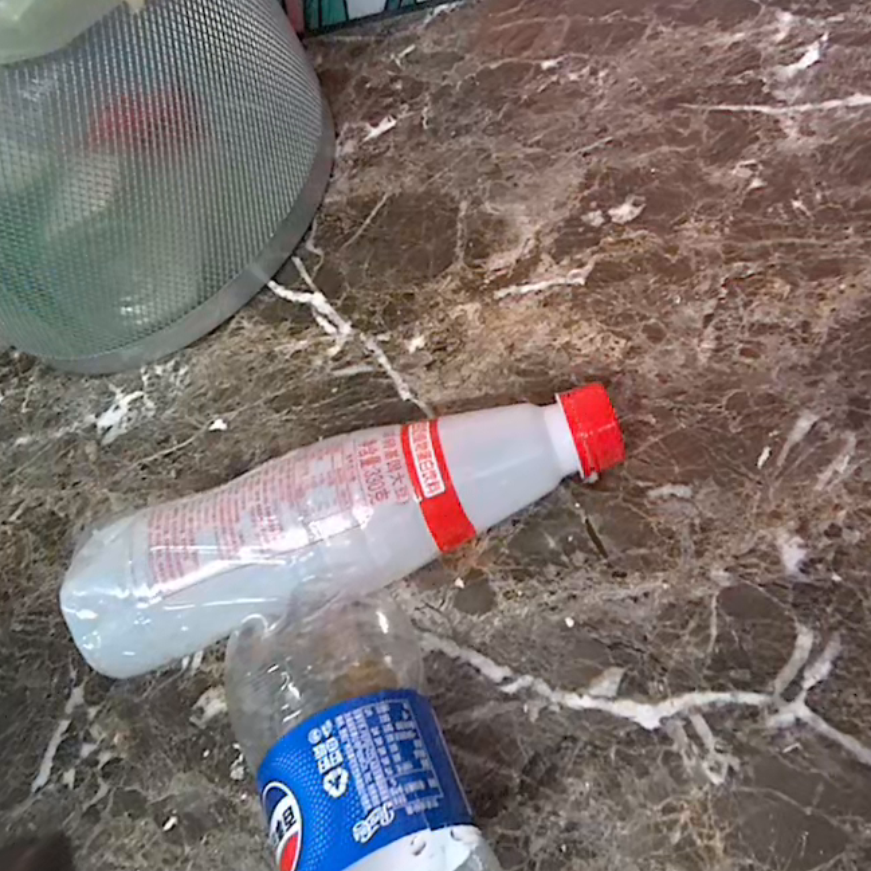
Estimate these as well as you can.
<question>Find a blue-labelled bottle and give the pixel. Return JSON.</question>
<answer>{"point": [371, 807]}</answer>
<question>Locate a red-capped bottle and estimate the distance from the camera (centimeters). Return JSON.</question>
<answer>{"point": [316, 517], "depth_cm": 31.2}</answer>
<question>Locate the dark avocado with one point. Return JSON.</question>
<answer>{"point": null}</answer>
